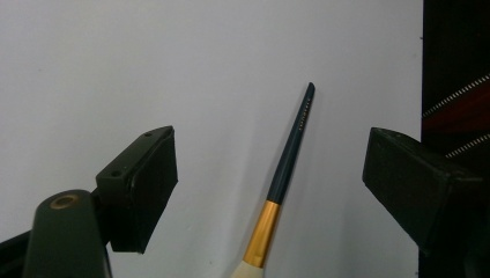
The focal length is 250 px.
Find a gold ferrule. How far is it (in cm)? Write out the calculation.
Location: (260, 240)
Edges: (252, 264), (273, 202)
Apparent size = √((273 - 252)² + (264 - 202)²) = 65 px
Physical size ≈ 4.6 cm
Depth = focal length × physical size / apparent size = 250 × 4.6 / 65 = 17.7 cm
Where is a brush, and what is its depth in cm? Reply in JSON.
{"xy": [251, 266], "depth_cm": 18.4}
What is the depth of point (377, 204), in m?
0.198
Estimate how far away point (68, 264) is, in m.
0.044
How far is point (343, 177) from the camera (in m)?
0.203
